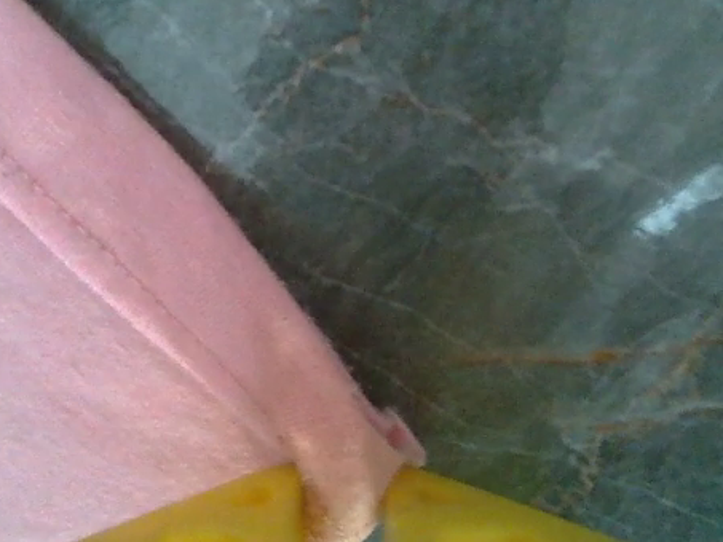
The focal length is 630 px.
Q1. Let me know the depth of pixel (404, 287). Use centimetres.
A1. 8.0

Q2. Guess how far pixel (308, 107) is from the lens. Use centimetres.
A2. 7.2

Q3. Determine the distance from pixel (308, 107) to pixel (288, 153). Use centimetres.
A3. 0.6

